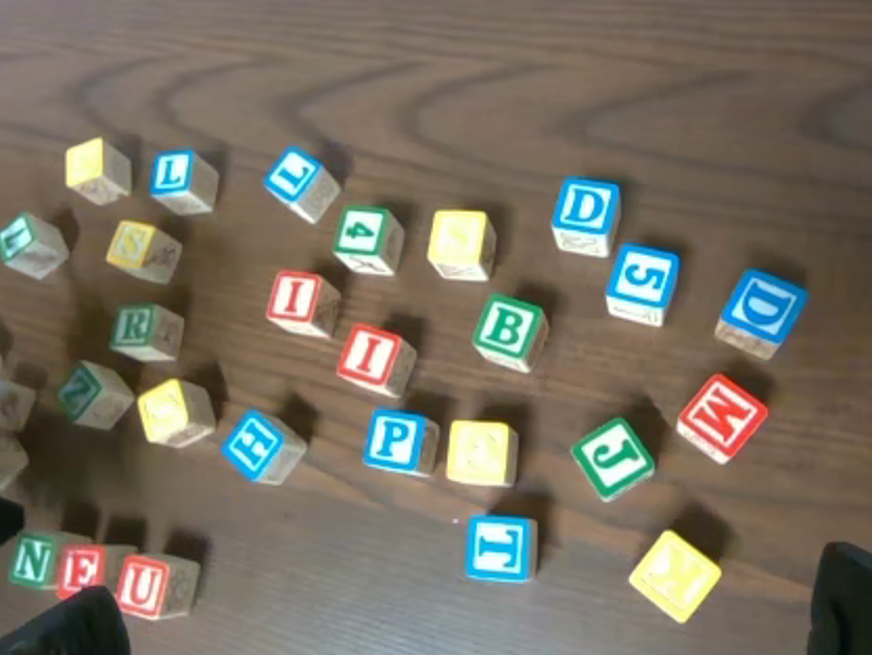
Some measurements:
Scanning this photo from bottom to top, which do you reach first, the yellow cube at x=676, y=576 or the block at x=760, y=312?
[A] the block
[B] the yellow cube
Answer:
B
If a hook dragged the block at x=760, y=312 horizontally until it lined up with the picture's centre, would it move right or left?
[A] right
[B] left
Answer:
B
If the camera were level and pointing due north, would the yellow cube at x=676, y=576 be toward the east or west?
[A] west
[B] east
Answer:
B
